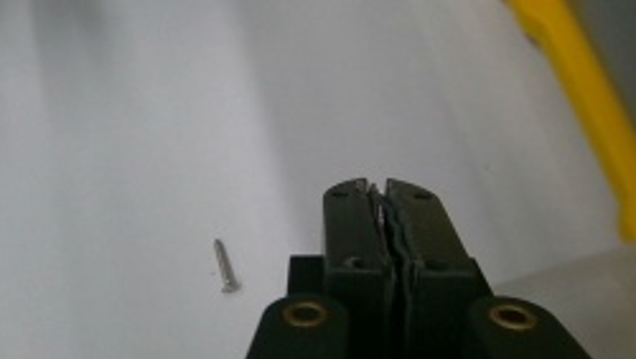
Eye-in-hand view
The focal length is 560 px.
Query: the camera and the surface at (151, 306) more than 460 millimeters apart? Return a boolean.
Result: false
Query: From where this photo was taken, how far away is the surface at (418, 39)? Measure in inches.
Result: 10.3 inches
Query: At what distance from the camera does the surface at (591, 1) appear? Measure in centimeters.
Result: 20.5 centimeters
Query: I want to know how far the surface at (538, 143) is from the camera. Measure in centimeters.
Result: 23.6 centimeters
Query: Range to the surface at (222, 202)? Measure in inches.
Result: 10.0 inches
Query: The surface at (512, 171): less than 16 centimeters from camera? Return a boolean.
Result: false
